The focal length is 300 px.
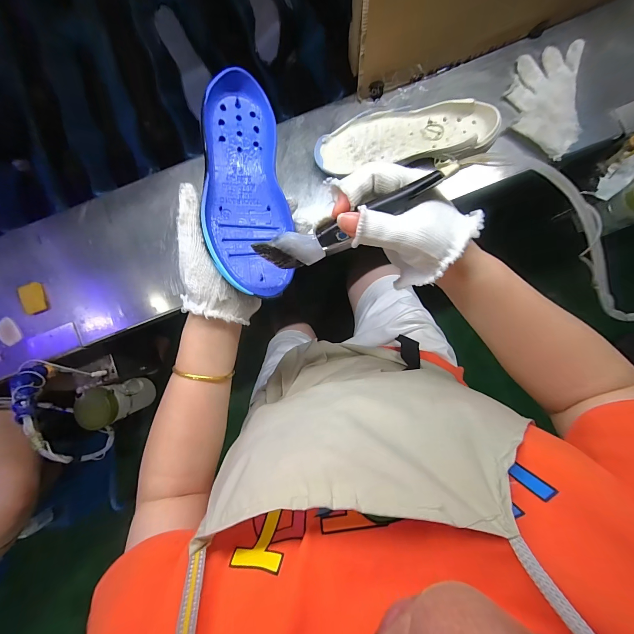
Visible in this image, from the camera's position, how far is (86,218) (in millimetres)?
536

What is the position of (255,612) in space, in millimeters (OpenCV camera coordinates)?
(-33, 158, 161)

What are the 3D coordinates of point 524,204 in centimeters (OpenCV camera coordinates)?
(36.1, -19.6, 52.2)

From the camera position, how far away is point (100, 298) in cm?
54.0

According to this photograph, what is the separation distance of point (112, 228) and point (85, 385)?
30.5 centimetres

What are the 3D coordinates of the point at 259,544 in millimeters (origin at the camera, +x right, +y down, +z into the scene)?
(-37, 146, 193)

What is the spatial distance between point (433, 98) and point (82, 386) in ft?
2.714

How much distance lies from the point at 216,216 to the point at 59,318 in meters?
0.448

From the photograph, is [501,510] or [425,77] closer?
[501,510]

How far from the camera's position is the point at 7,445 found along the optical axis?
21.57 inches

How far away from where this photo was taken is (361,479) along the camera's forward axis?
171 millimetres

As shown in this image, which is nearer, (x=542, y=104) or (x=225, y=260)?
(x=225, y=260)

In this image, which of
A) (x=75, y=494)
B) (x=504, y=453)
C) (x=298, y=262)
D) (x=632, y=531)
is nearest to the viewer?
(x=632, y=531)

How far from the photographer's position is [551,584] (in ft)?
0.440

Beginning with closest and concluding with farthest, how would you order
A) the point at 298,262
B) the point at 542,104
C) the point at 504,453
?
the point at 504,453 < the point at 298,262 < the point at 542,104

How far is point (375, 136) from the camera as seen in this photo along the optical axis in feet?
1.637

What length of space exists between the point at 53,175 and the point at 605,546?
2.982ft

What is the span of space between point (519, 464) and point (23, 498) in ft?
2.594

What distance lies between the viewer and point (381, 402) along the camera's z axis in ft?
0.800

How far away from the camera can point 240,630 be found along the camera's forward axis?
15.4 cm

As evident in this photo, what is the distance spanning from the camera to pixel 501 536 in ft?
0.500

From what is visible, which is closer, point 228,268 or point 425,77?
point 228,268

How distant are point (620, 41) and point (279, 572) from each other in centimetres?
92.7
